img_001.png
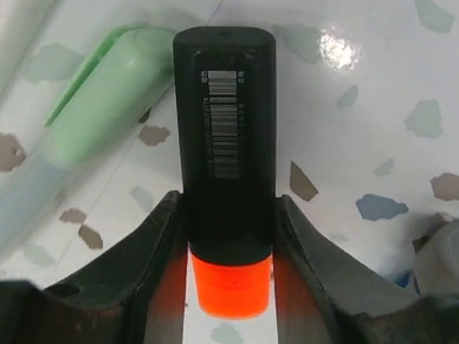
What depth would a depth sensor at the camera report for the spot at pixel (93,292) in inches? approx. 2.8 inches
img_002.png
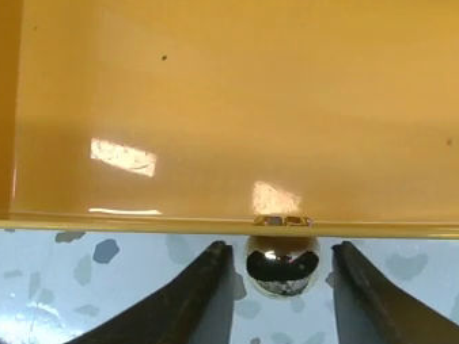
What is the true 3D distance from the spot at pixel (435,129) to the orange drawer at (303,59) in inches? approx. 2.4 inches
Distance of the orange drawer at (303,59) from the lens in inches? approx. 8.3 inches
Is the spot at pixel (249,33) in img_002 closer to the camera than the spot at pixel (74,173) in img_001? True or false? false
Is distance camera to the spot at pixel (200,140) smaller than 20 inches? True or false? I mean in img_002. true
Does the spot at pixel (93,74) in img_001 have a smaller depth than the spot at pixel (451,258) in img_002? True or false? true
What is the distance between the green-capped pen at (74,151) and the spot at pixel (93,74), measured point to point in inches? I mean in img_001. approx. 0.9 inches
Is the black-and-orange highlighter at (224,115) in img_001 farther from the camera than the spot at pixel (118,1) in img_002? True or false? false
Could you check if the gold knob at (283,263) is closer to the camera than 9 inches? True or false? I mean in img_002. true
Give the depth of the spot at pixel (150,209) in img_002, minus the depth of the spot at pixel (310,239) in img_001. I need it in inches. 4.2 inches
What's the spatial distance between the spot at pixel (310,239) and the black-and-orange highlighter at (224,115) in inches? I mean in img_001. approx. 1.4 inches
